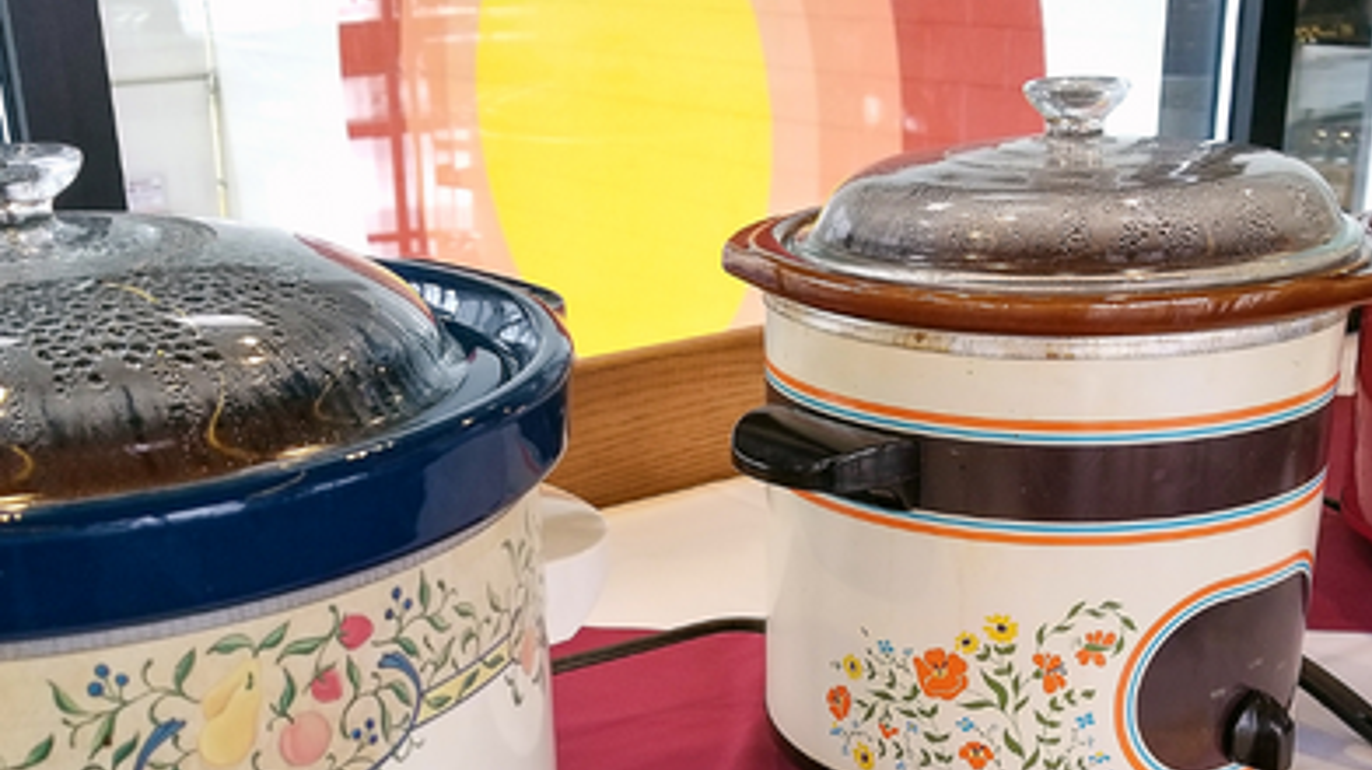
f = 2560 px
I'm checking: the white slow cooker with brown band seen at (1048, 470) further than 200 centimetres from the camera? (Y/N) N
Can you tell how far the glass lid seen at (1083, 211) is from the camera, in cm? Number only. 99.0
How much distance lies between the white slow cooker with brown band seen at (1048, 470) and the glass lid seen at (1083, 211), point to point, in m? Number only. 0.102
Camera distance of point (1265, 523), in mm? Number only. 1020
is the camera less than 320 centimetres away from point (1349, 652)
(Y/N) Y
